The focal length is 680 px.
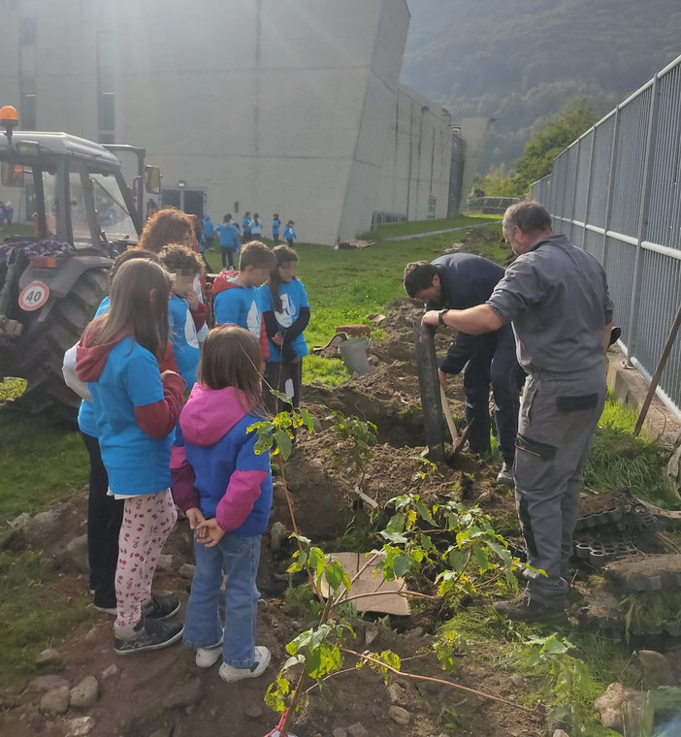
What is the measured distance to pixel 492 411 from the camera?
18.8ft

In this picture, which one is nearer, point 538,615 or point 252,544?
point 252,544

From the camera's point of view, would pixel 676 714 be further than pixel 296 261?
No

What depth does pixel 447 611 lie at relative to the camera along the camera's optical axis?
3.40m

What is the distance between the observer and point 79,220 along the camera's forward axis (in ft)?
20.4

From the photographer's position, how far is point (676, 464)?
14.4ft

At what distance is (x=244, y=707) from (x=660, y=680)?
1650 mm

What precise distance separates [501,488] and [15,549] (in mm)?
2960

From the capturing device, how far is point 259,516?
2.58 m

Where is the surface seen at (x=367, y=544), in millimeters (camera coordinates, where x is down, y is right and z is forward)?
(1046, 159, 4055)

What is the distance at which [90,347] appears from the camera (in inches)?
110

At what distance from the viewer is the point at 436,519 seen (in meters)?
4.06

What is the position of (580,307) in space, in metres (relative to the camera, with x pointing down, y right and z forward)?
(-0.28, 1.10, 3.14)

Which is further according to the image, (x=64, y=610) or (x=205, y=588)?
(x=64, y=610)

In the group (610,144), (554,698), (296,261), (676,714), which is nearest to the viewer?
(676,714)

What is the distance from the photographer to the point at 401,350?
27.7 ft

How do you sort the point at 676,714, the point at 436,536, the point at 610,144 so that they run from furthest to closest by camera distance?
the point at 610,144, the point at 436,536, the point at 676,714

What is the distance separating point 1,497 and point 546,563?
11.5ft

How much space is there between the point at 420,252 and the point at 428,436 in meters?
19.1

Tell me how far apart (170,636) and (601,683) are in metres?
1.80

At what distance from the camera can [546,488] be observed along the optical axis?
10.4 feet

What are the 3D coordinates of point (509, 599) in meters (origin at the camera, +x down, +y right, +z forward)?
(1.12, 0.82, 3.31)

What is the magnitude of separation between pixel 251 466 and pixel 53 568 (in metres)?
1.84
